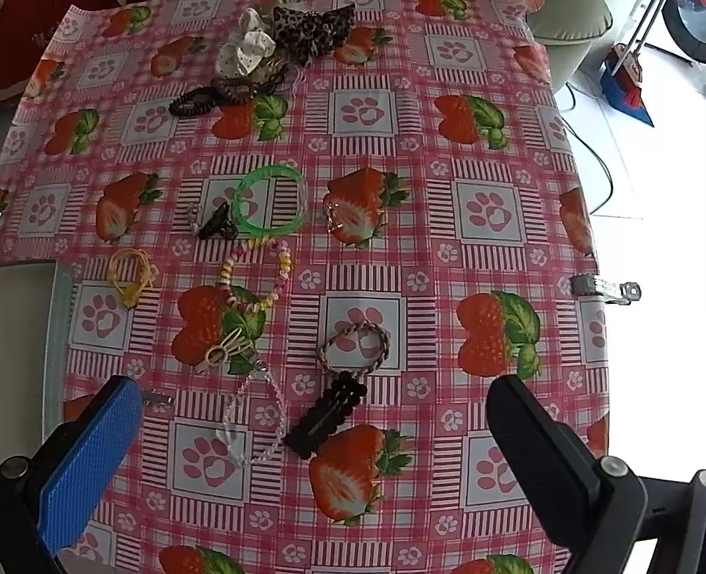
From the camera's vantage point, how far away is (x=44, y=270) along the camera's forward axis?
0.347 meters

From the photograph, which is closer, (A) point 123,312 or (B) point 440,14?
(A) point 123,312

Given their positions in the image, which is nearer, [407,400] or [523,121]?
[407,400]

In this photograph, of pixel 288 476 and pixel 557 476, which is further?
pixel 288 476

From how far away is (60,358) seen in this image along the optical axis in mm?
324

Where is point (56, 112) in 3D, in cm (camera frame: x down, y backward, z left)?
(-25.1, -43.7, 42.7)

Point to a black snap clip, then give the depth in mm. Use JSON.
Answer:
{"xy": [327, 419], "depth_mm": 325}

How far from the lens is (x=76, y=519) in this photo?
65 millimetres

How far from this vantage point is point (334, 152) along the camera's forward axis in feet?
1.356

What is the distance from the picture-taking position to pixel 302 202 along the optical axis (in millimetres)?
392

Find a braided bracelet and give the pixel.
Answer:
(357, 349)

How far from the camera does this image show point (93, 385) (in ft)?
1.081

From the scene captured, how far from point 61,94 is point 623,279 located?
1358mm

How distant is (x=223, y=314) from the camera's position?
357mm

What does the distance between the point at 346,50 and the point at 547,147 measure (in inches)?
11.06

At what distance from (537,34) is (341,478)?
88.0 centimetres

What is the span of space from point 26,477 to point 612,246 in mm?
1277

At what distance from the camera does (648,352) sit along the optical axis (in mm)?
921

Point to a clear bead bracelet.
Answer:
(251, 422)

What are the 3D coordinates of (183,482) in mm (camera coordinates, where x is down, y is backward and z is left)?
(176, -310, 145)
